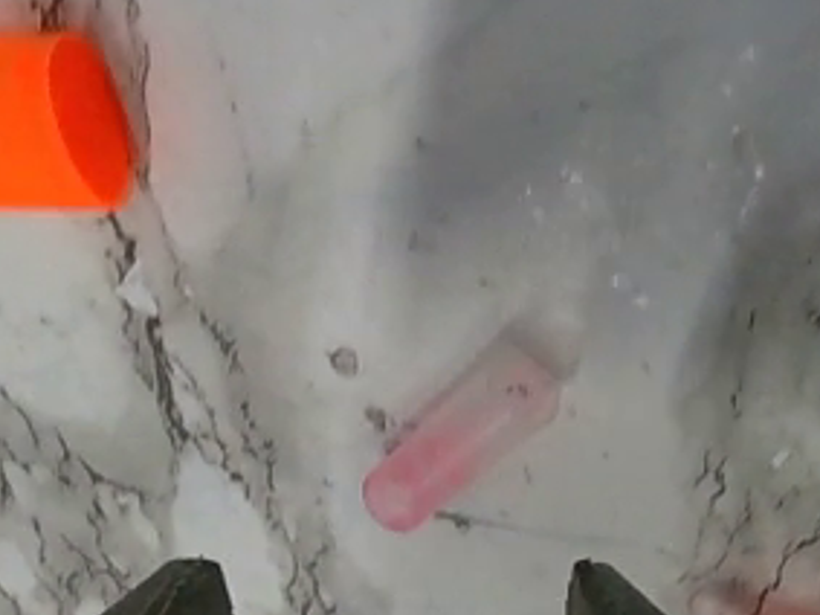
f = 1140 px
If you numbered the orange cap at column 4, row 120 and the pale pink cap at column 465, row 433 from right to left, which would get number 1: the orange cap at column 4, row 120 or the pale pink cap at column 465, row 433?
The pale pink cap.
With pixel columns counted from the left edge, is the orange cap at column 4, row 120's column minus the centre column negative or positive?
Negative.
